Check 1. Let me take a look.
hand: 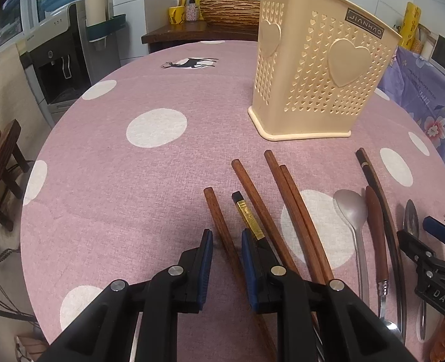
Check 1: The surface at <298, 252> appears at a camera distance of 12.3 centimetres.
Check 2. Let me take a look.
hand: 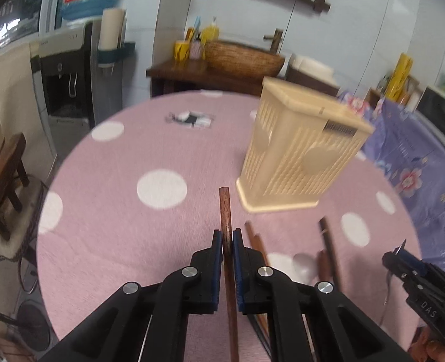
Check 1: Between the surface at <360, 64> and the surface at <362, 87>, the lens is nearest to the surface at <360, 64>.
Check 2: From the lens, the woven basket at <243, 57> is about 64.2 centimetres away.
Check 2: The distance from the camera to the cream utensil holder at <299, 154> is 18.8 centimetres.
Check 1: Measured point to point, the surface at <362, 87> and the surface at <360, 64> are 3.5 centimetres apart.
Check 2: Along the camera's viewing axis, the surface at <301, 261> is 21.0 centimetres out.
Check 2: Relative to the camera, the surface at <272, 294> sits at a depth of 6.2 centimetres.
